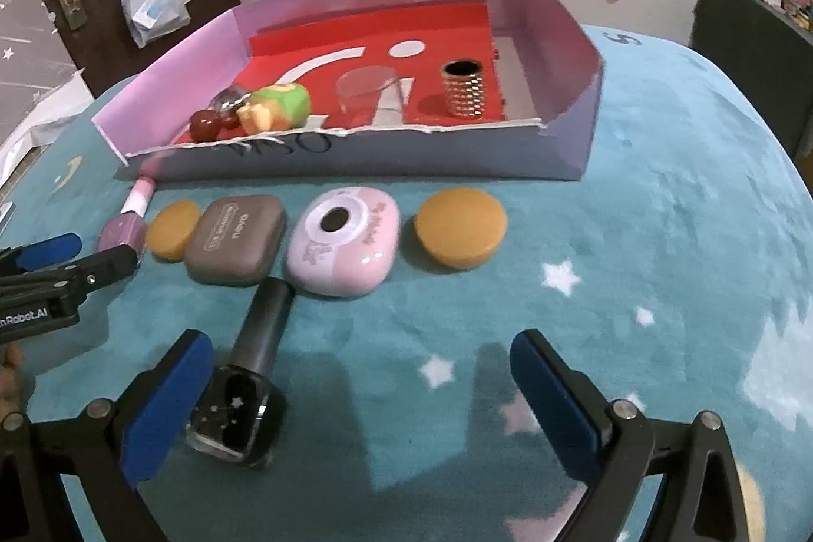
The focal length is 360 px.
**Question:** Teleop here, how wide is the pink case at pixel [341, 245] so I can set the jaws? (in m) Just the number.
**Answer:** 0.044

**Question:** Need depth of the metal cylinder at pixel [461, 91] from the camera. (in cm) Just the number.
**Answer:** 19.2

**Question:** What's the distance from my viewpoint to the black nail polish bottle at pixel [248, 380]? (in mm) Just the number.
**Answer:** 112

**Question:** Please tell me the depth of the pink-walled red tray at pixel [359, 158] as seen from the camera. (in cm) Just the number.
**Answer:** 17.7

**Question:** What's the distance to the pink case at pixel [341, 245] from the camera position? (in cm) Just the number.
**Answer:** 13.7

